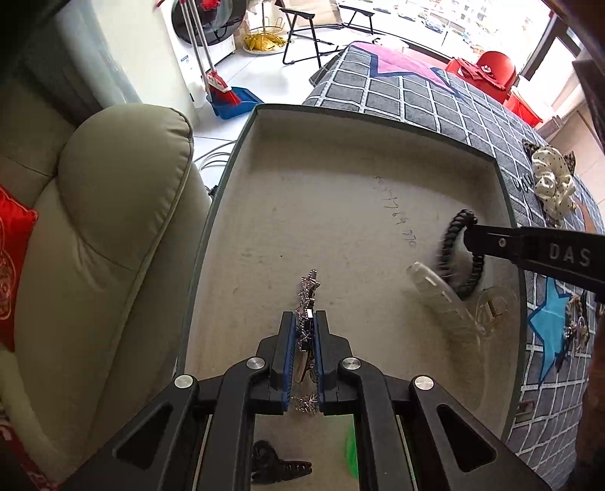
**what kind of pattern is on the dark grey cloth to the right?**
a light grid of lines

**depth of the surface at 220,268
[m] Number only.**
0.133

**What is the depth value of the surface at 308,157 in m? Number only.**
0.166

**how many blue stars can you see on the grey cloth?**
just one

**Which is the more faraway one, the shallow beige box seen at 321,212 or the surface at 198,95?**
surface at 198,95

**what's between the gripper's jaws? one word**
hairclip

